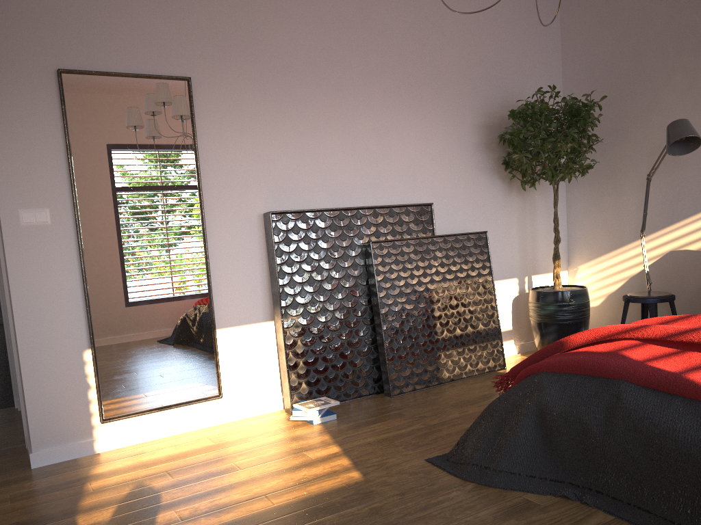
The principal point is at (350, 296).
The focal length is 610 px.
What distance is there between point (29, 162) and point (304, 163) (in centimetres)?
155

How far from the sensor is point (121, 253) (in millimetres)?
3276

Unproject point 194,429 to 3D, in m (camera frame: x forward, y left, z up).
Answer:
(3.54, 0.91, -0.78)

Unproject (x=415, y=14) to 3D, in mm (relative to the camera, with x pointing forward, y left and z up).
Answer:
(4191, -452, 1951)

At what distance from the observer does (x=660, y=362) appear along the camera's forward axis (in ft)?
7.47

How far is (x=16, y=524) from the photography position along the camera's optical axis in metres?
2.49

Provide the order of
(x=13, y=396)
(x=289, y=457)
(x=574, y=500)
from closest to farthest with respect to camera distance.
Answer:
(x=574, y=500), (x=289, y=457), (x=13, y=396)

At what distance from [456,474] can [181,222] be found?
202 cm

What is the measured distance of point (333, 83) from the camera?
3.89 meters

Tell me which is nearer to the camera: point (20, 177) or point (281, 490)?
point (281, 490)

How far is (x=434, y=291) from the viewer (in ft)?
13.6

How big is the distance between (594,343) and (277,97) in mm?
2318

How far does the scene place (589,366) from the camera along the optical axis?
7.92 feet

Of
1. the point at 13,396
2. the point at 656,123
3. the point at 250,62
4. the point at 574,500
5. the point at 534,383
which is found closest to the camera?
the point at 574,500

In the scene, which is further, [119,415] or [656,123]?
[656,123]

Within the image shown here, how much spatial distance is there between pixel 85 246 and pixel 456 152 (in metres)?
2.63

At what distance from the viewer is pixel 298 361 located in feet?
12.2

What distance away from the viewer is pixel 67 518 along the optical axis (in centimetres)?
251

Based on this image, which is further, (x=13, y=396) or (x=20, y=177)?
(x=13, y=396)

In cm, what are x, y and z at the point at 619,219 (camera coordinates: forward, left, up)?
(469, -208, 59)

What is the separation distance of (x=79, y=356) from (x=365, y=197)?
79.3 inches

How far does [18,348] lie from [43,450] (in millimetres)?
549

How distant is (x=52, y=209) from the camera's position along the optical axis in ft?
10.2
